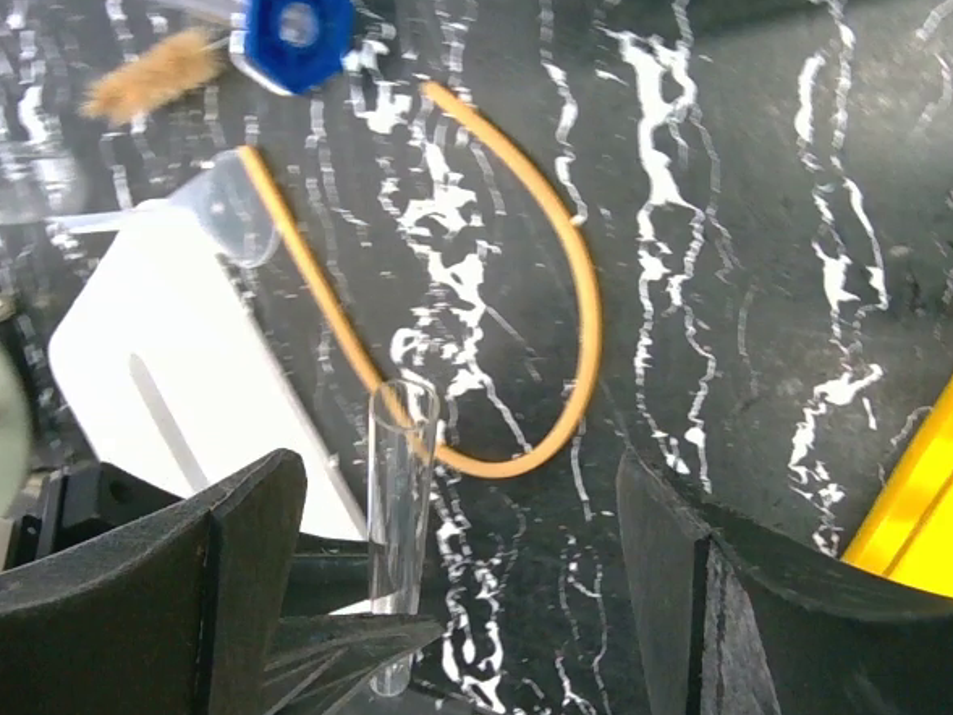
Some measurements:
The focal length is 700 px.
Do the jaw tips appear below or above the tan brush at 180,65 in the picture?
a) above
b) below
b)
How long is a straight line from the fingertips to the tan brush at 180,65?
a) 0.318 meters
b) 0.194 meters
a)
